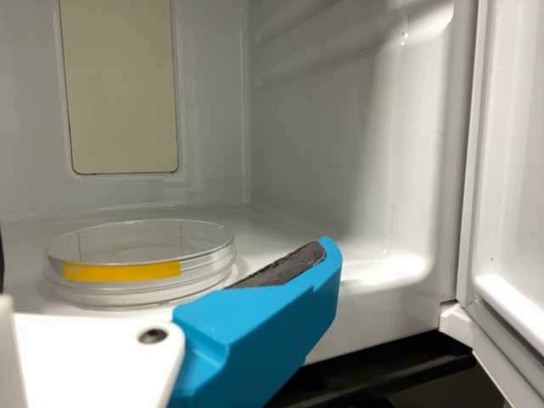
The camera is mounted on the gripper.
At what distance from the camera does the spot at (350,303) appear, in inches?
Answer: 6.2 in
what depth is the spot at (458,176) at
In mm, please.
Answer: 175 mm
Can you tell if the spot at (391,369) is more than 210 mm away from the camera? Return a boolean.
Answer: False
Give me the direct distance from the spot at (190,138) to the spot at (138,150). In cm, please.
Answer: 5.2 cm
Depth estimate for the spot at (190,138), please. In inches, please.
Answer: 15.6 in
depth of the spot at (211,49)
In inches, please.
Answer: 15.0 in
